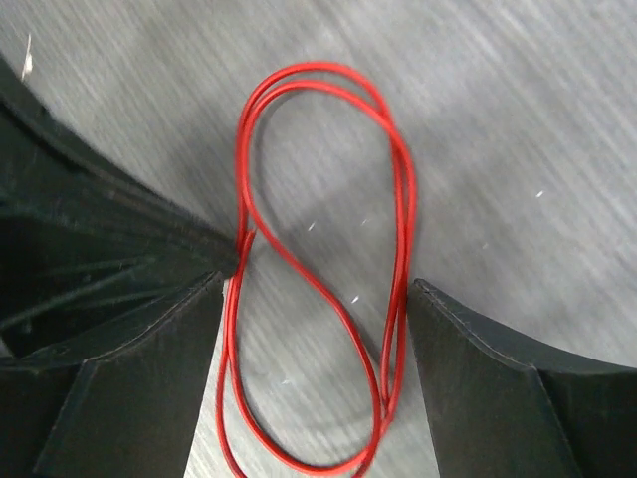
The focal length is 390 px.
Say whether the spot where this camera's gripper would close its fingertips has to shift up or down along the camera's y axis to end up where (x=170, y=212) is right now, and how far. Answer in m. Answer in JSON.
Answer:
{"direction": "up", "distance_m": 0.027}

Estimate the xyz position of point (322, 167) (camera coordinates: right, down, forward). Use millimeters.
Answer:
(1, -28, 156)

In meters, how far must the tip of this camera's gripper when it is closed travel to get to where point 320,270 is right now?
0.01

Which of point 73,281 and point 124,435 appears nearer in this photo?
point 124,435

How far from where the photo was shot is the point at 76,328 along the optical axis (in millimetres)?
130

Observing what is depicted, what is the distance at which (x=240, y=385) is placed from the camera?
0.17m

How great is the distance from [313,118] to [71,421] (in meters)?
0.13

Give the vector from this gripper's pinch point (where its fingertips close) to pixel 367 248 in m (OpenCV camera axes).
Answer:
(0.022, -0.014, 0.005)

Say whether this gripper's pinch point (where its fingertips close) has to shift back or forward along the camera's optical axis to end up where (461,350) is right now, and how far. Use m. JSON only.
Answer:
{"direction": "back", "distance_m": 0.055}

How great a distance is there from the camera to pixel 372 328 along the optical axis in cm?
15.7

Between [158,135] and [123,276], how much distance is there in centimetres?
7.6

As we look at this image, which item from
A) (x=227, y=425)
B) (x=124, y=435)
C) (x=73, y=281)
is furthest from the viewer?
(x=227, y=425)

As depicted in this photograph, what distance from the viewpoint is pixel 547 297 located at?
13.9 cm

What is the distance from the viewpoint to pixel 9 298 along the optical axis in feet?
0.36

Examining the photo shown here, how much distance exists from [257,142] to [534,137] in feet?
0.34

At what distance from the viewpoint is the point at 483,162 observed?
0.14 m

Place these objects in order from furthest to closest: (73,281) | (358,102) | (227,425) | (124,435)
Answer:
1. (227,425)
2. (358,102)
3. (73,281)
4. (124,435)

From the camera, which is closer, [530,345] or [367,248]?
[530,345]

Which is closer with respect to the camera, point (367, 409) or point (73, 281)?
point (73, 281)

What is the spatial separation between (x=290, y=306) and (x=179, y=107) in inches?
3.94

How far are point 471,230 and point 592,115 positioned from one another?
55mm

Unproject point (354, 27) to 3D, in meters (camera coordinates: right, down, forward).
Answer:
(0.013, -0.081, 0.148)

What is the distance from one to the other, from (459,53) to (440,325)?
9.7cm

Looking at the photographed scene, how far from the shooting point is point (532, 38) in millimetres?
132

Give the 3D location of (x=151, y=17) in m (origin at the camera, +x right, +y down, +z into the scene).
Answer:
(-0.075, -0.098, 0.171)

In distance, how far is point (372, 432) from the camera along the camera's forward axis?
0.16m

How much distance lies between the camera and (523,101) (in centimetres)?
13.5
